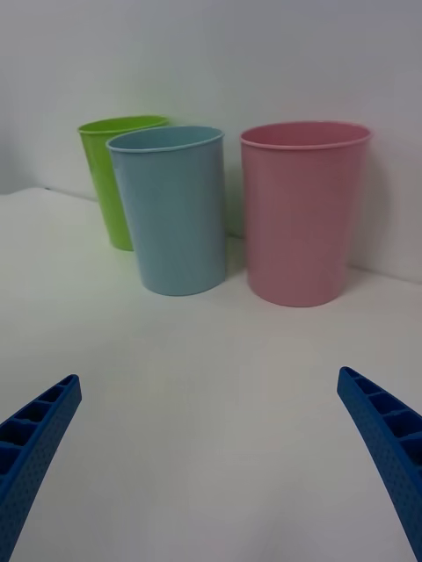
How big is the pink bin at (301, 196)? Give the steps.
Physical size: about 26.1 cm
Edges: (306, 122), (306, 306)
Size in the image = 306 - 122 = 184 px
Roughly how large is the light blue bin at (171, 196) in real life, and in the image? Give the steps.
Physical size: about 26.4 cm
Edges: (165, 126), (168, 294)
Size in the image = sqrt((168 - 165)^2 + (294 - 126)^2) = 168 px
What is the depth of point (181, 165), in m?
0.424
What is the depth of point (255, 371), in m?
0.397
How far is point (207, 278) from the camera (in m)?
0.533
